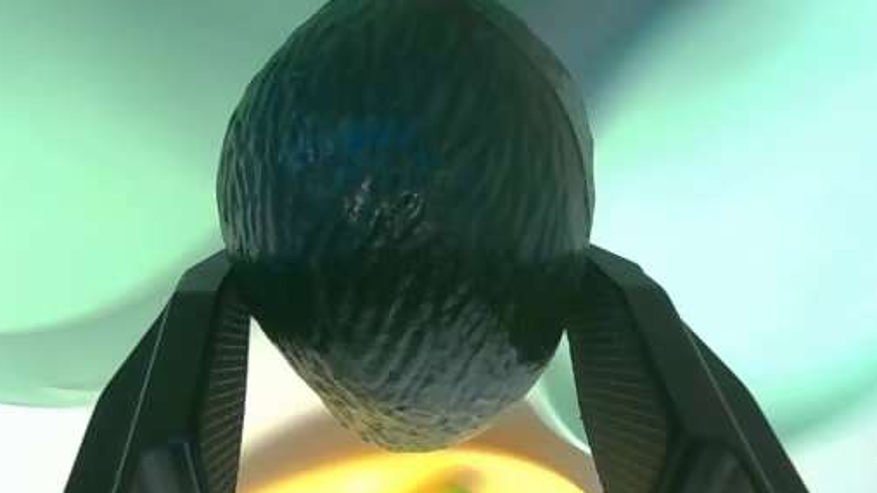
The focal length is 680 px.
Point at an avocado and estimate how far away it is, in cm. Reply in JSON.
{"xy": [405, 194], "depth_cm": 8.7}
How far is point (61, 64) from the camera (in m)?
0.167
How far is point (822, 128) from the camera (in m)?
0.206
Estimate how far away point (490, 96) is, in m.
0.091
